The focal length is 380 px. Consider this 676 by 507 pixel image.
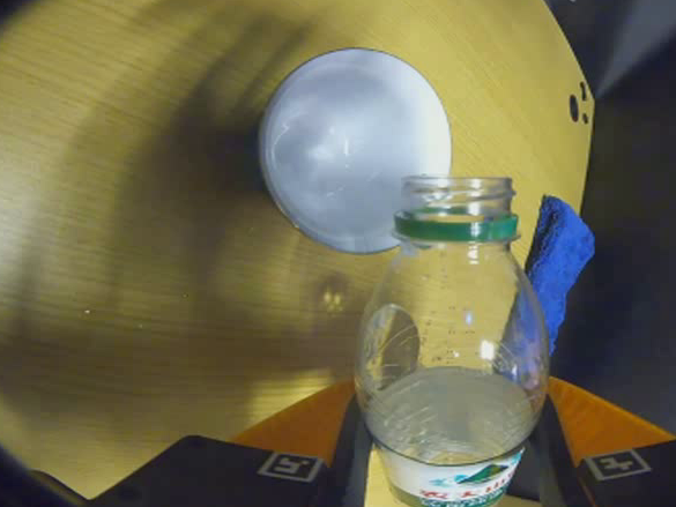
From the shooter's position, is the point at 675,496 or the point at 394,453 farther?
the point at 394,453

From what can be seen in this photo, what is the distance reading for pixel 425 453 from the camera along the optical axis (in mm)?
96

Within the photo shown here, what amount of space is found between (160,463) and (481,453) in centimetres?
9.1

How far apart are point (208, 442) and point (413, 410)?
5.9 centimetres

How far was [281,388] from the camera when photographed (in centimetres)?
17.0

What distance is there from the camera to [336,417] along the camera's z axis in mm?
110

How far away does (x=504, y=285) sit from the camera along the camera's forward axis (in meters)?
0.094

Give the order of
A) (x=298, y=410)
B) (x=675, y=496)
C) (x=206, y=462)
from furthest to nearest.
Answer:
(x=298, y=410)
(x=206, y=462)
(x=675, y=496)

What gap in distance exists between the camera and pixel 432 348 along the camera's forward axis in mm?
94

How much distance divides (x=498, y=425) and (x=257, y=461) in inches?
2.65

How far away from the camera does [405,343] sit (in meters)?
0.097

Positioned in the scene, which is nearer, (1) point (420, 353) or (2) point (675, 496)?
(2) point (675, 496)

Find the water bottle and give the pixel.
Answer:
(453, 341)

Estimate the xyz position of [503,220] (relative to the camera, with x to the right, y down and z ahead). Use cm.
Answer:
(4.2, -1.0, 9.0)

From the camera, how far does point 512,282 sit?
0.095 metres

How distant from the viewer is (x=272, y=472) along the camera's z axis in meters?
0.075

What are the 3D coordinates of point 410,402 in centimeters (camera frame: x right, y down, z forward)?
(1.8, 4.7, 9.7)

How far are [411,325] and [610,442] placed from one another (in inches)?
2.67
